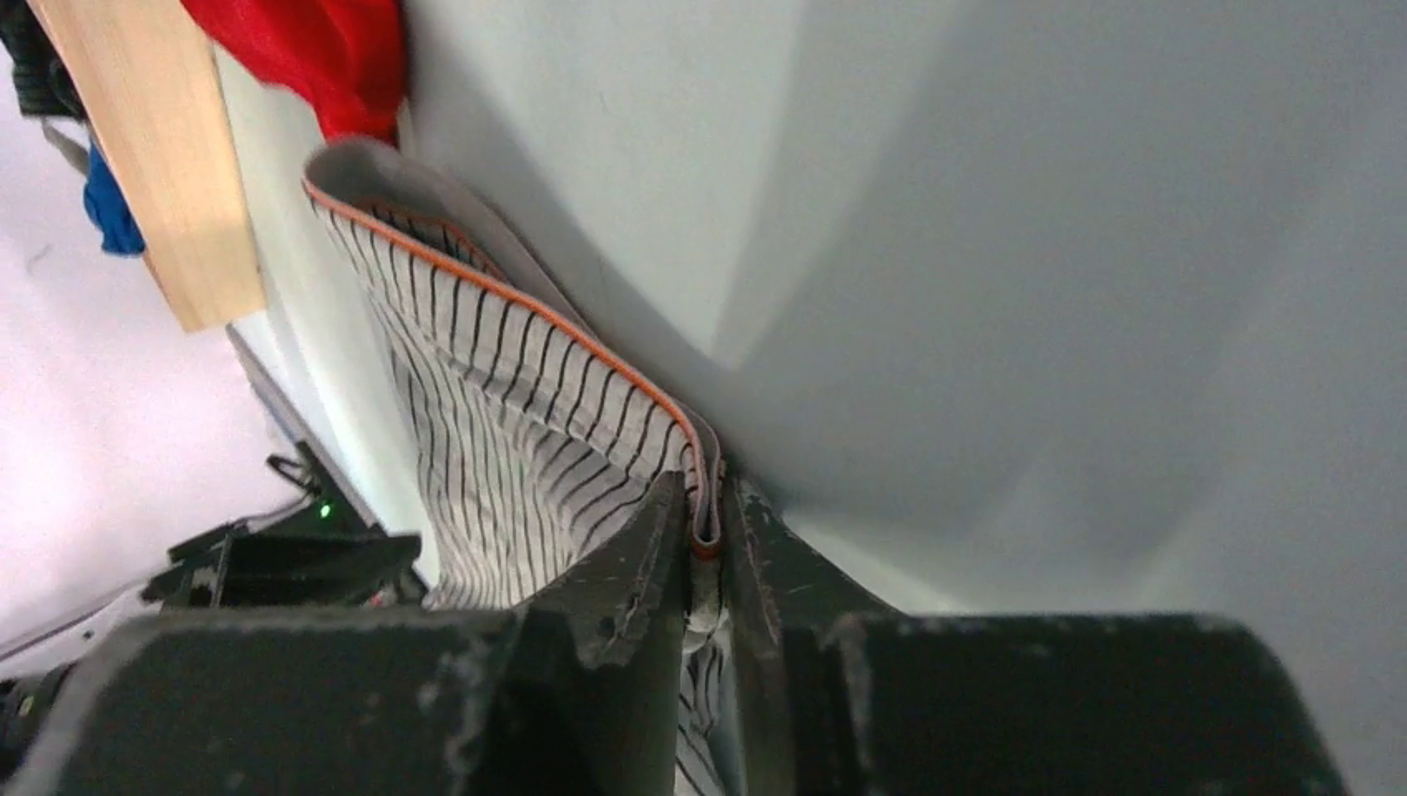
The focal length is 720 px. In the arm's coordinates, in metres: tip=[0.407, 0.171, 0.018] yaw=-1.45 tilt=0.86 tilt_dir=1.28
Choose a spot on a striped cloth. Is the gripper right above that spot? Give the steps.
Striped cloth: at (550, 430)
Spot straight below the gripper: (725, 471)
Offset right in the image ≈ -0.052 m
Offset up in the image ≈ -0.010 m, ignoring height (the point only appears above the landing spot because of the viewpoint)
Image right, in the arm's axes = (cos(yaw), sin(yaw)) = (cos(-1.45), sin(-1.45)) = (0.121, -0.993)
Image up, in the arm's axes = (-sin(yaw), cos(yaw)) = (0.993, 0.121)
Move = offset right × image right + offset up × image up = -0.052 × (0.121, -0.993) + (-0.010) × (0.993, 0.121) = (-0.016, 0.050) m
Target = tip + move = (0.407, 0.171) + (-0.016, 0.050) = (0.391, 0.221) m
Length of the move = √((-0.016)² + 0.050²) = 0.052 m
Lined up (within 0.02 m)? 0.052 ≥ 0.02, so no
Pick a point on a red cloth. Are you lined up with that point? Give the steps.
Red cloth: at (314, 45)
Spot straight below the gripper: (725, 471)
Offset right in the image ≈ -0.125 m
Offset up in the image ≈ 0.074 m
Image right, in the arm's axes = (cos(yaw), sin(yaw)) = (cos(-1.45), sin(-1.45)) = (0.121, -0.993)
Image up, in the arm's axes = (-sin(yaw), cos(yaw)) = (0.993, 0.121)
Move = offset right × image right + offset up × image up = -0.125 × (0.121, -0.993) + 0.074 × (0.993, 0.121) = (0.058, 0.133) m
Target = tip + move = (0.407, 0.171) + (0.058, 0.133) = (0.465, 0.304) m
Length of the move = √(0.058² + 0.133²) = 0.145 m
Lined up (within 0.02 m)? 0.145 ≥ 0.02, so no
